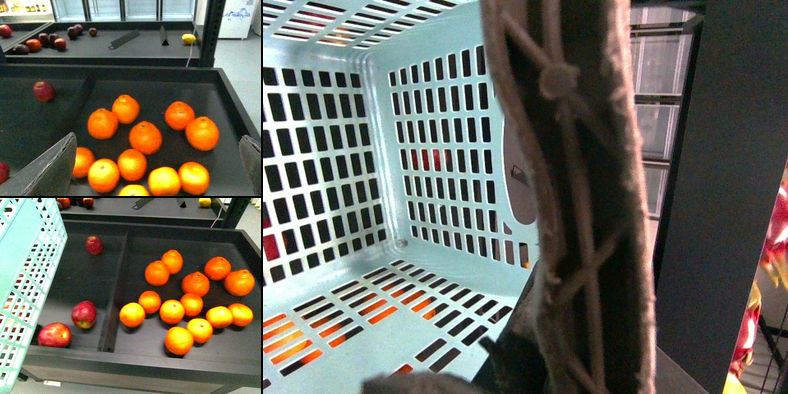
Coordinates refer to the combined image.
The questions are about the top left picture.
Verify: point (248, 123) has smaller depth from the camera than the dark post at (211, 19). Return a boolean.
true
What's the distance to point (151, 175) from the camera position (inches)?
Around 18.5 inches.
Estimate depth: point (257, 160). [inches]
The depth is 3.2 inches.
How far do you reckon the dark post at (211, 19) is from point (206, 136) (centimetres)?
About 51.6 centimetres, straight-line.
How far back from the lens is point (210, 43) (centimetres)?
I'd estimate 86.4 centimetres.
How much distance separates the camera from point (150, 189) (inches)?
Around 18.1 inches.
